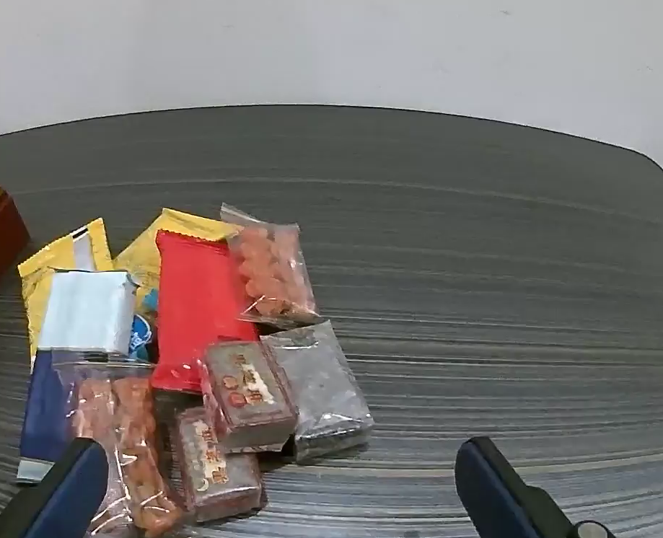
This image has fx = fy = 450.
**Depth of the point at (262, 530) from the viewer? A rough figure will do.**
approximately 170 mm

**What is the distance between the camera and the point at (224, 415)? A rough figure will do.**
approximately 165 mm

**how far away is the point at (410, 181) from the camera in this shot
A rough figure will do.**
approximately 368 mm

**Depth reading at the point at (320, 300)? A rough figure will do.**
approximately 269 mm

**Which one's nearer, the point at (384, 394) or the point at (348, 145)?**
the point at (384, 394)

**depth of the point at (345, 16)
A rough figure will do.**
approximately 403 mm

